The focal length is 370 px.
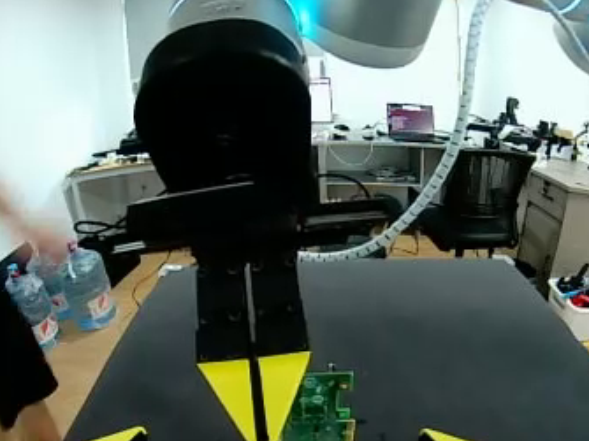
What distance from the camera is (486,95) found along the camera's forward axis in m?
2.704

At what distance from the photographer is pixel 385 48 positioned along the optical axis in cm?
24.4

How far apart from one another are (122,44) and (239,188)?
3606 millimetres

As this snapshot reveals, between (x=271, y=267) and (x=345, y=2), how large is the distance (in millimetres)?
187

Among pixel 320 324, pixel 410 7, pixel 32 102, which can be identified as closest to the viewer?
pixel 410 7

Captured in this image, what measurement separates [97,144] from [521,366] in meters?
3.299

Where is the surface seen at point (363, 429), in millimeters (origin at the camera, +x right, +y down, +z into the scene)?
(72, 206, 323)

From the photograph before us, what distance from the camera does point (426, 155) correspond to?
2.515 metres

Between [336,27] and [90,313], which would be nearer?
[336,27]

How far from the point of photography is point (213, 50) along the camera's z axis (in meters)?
0.113

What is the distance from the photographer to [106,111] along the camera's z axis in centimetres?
293.8

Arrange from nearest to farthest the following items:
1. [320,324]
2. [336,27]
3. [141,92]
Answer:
[141,92] → [336,27] → [320,324]

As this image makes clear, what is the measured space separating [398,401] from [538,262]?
183.3 cm

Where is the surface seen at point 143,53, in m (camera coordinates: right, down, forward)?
(-1.324, -1.594, 2.950)

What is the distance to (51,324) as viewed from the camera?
5.334ft

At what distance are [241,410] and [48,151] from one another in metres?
2.802

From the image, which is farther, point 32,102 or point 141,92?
point 32,102

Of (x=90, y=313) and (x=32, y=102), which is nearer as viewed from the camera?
(x=90, y=313)

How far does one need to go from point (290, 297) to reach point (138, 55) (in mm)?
3524

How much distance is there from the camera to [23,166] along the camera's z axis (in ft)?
6.483

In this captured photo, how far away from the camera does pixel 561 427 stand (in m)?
0.282

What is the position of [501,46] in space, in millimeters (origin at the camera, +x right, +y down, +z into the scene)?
(1713, -1567, 2530)

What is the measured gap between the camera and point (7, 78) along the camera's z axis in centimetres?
174.4
